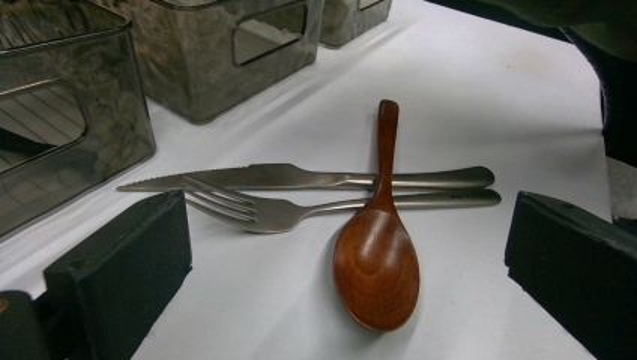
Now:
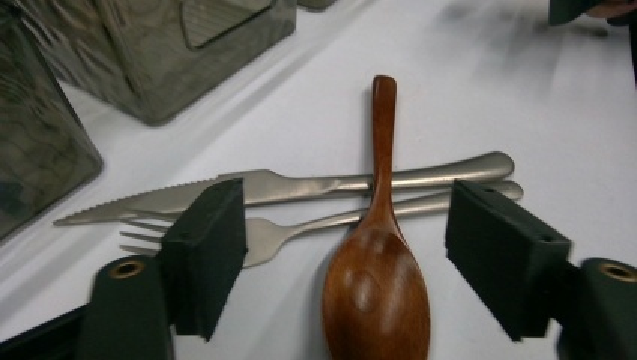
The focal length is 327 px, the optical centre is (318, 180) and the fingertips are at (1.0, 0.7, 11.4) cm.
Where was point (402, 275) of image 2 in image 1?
[398, 249]
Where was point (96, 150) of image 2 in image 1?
[154, 138]
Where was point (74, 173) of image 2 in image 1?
[134, 153]
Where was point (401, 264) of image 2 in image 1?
[398, 241]
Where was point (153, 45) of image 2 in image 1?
[209, 59]
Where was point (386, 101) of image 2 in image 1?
[390, 119]
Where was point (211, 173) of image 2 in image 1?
[243, 162]
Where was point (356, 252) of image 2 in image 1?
[362, 226]
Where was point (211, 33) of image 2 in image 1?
[251, 55]
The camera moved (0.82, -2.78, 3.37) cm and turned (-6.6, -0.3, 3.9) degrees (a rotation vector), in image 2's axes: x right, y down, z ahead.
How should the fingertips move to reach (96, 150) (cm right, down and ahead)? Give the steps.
Match in image 1: (154, 138)
Lens distortion: small
Corrected for the turn = (154, 138) rotated by (6.6, 0.3, -3.9) degrees = (149, 111)
Parallax in x = 149 − 96 = 53 px
Pixels from centre = 149 − 318 = -169 px
Depth = (focal length × move right − pixels from centre × move ahead) / parallax = (327 × 0.82 − (-169) × 3.37) / 53 = (268.14 − (-569.53)) / 53 = 837.67 / 53 = 15.8 cm
Right of the camera = (x − centre x) × depth / focal length = (96 − 318) × 15.8 / 327 = -10.7 cm
Down from the camera = (y − centre y) × depth / focal length = (150 − 180) × 15.8 / 327 = -1.4 cm
Offset = (right, down, depth) − fingertips = (-10.7, -1.4, 15.8) − (1.0, 0.7, 11.4) = (-11.7, -2.1, 4.4) cm
Between the fingers? no
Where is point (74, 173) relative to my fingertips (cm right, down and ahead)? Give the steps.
Match in image 1: (134, 153)
Lens distortion: small
Corrected for the turn = (134, 153) rotated by (6.6, 0.3, -3.9) degrees = (131, 127)
Parallax in x = 131 − 74 = 57 px
Pixels from centre = 131 − 318 = -187 px
Depth = (focal length × move right − pixels from centre × move ahead) / parallax = (327 × 0.82 − (-187) × 3.37) / 57 = (268.14 − (-630.19)) / 57 = 898.33 / 57 = 15.8 cm
Right of the camera = (x − centre x) × depth / focal length = (74 − 318) × 15.8 / 327 = -11.8 cm
Down from the camera = (y − centre y) × depth / focal length = (173 − 180) × 15.8 / 327 = -0.3 cm
Offset = (right, down, depth) − fingertips = (-11.8, -0.3, 15.8) − (1.0, 0.7, 11.4) = (-12.8, -1.0, 4.4) cm
Between the fingers? no
